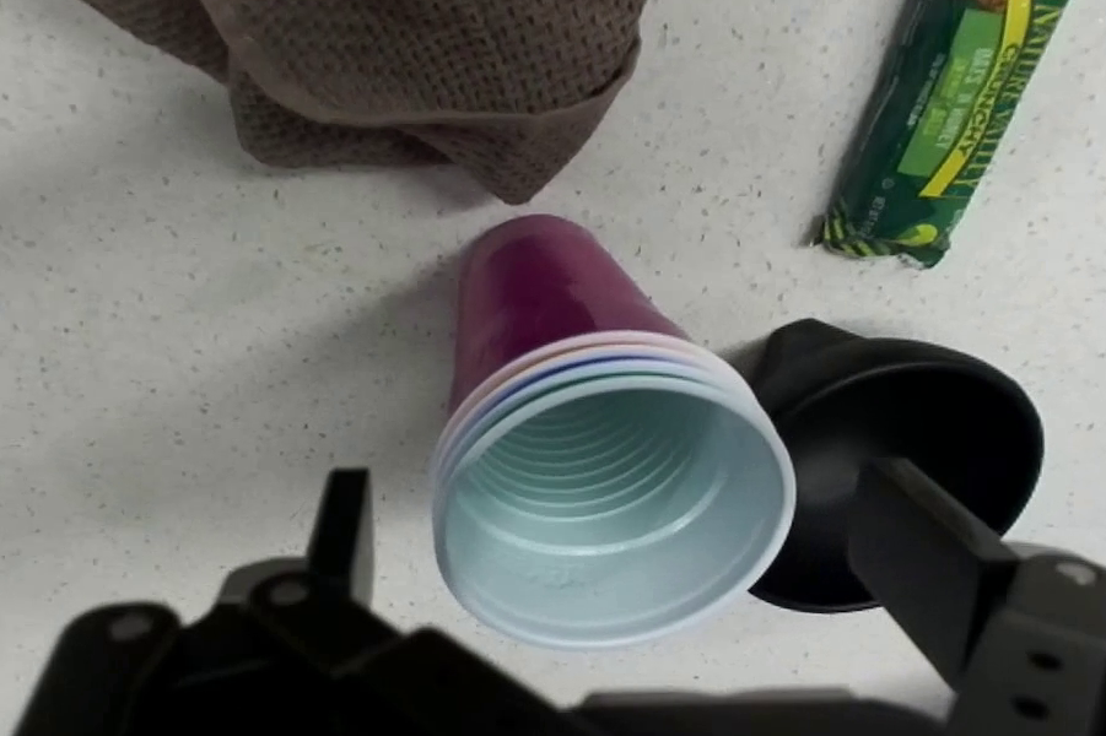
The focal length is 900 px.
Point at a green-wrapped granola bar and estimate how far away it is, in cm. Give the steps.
Position in the image: (985, 11)
Edge pixels: (883, 74), (1005, 131)
Size in the image = sqrt((1005 - 883)**2 + (131 - 74)**2) = 135 px
True size ~ 4.3 cm
Depth = focal length * true size / size in the image = 900 * 4.3 / 135 = 28.7 cm
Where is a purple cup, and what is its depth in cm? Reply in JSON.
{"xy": [549, 290], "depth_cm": 25.1}
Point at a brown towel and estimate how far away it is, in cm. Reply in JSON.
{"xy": [384, 63], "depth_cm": 24.5}
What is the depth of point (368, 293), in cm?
34.4
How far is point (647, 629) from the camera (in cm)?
25.5
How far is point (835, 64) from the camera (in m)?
0.305
